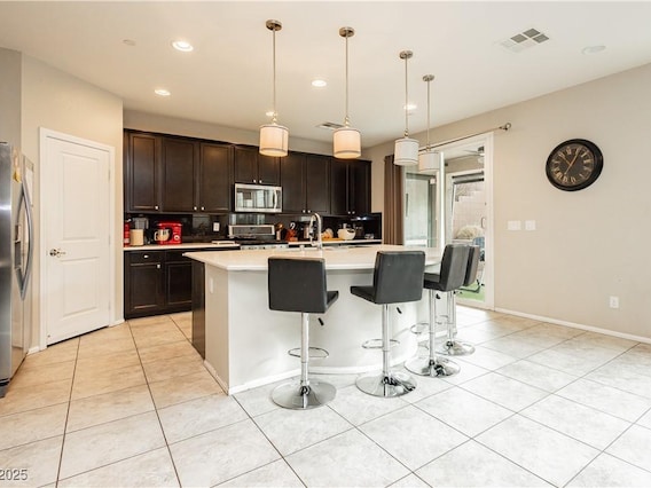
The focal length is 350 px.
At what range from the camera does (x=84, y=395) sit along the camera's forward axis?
8.17ft

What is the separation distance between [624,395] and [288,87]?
4.17 metres

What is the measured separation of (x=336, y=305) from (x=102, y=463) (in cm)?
169

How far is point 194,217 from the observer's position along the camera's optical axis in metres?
5.51

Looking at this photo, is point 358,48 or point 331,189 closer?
point 358,48

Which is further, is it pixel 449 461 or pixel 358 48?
pixel 358 48

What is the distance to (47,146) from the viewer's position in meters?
3.52

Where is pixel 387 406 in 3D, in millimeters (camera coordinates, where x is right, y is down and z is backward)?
(415, 1073, -2314)

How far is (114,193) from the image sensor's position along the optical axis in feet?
14.0

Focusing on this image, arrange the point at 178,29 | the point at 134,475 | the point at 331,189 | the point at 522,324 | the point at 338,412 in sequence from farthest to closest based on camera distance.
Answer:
the point at 331,189
the point at 522,324
the point at 178,29
the point at 338,412
the point at 134,475

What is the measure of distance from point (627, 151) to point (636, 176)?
0.28 m

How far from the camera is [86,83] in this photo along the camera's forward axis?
391 cm

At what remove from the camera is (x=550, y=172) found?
165 inches

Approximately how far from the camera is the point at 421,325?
10.9ft

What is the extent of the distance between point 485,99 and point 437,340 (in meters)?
3.06

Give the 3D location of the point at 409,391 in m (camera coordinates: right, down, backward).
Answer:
(0.61, 1.06, -2.51)

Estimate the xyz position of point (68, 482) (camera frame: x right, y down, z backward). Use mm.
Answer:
(-1183, 1100, -1626)

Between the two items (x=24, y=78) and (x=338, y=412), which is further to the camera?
(x=24, y=78)

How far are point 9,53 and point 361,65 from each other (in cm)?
326

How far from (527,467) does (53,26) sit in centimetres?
446

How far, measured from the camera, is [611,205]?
3.73 metres

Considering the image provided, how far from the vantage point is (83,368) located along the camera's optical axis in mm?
2986

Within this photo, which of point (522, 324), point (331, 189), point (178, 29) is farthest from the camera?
point (331, 189)
